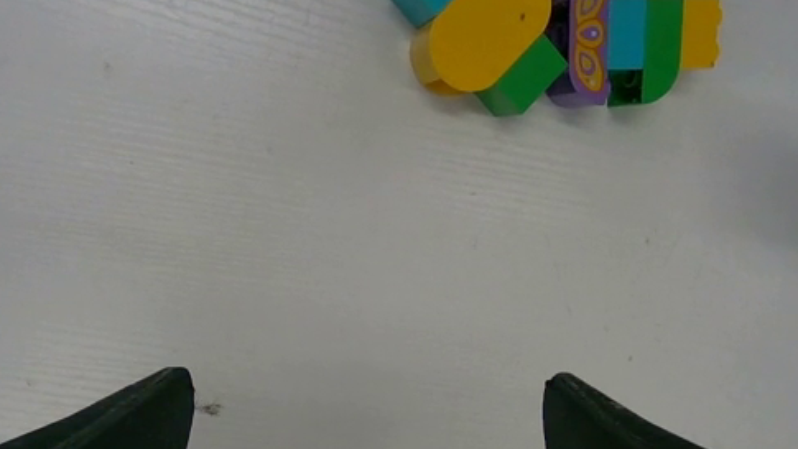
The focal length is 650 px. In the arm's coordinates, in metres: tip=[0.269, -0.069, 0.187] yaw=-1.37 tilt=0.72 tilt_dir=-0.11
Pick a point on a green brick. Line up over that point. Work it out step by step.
Green brick: at (542, 63)
Where the gripper would land: (286, 275)
Gap right in the image ≈ 0.113 m
Gap up in the image ≈ 0.096 m
Image right, in the arm's axes = (cos(yaw), sin(yaw)) = (cos(-1.37), sin(-1.37)) = (0.199, -0.980)
Image up, in the arm's axes = (-sin(yaw), cos(yaw)) = (0.980, 0.199)
Move = gap right × image right + gap up × image up = 0.113 × (0.199, -0.980) + 0.096 × (0.980, 0.199) = (0.117, -0.092) m
Target = tip + move = (0.269, -0.069) + (0.117, -0.092) = (0.386, -0.161) m
Distance to move = √(0.117² + (-0.092)²) = 0.149 m
Lined up before moving (within 0.02 m)? 0.149 ≥ 0.02, so no
